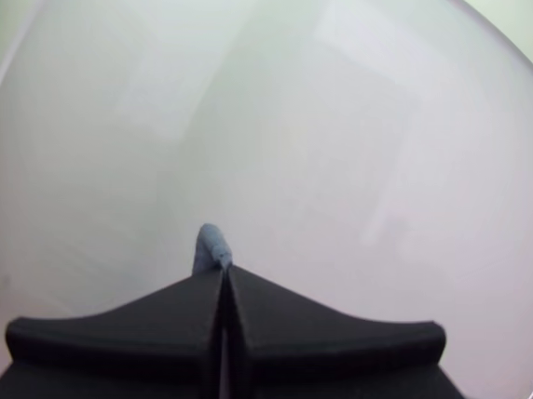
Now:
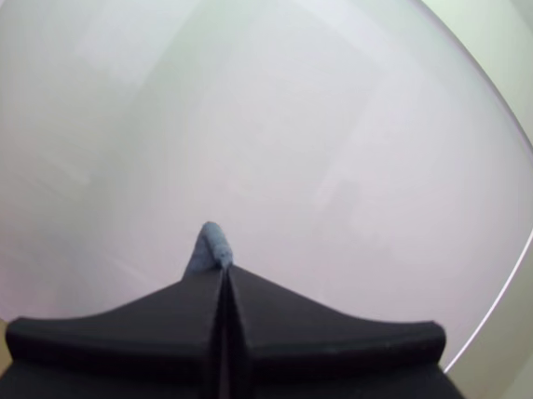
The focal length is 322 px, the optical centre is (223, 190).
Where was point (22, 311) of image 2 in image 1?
hidden
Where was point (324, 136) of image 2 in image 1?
[398, 176]
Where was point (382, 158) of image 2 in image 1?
[461, 193]
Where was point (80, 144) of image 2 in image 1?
[113, 209]
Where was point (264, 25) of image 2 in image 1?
[314, 52]
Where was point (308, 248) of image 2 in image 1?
[388, 309]
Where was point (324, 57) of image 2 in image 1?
[387, 83]
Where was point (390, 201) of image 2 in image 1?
[472, 241]
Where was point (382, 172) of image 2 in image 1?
[462, 209]
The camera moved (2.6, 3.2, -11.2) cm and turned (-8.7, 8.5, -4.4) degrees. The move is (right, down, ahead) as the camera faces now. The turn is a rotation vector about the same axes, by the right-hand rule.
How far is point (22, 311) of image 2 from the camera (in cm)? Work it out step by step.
Same point in image 1: hidden, so can't triangulate
Estimated depth: about 70.8 cm
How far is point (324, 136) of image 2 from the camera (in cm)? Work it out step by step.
Same point in image 1: (398, 176)
Lens distortion: too large to triangulate
Estimated depth: about 69.2 cm
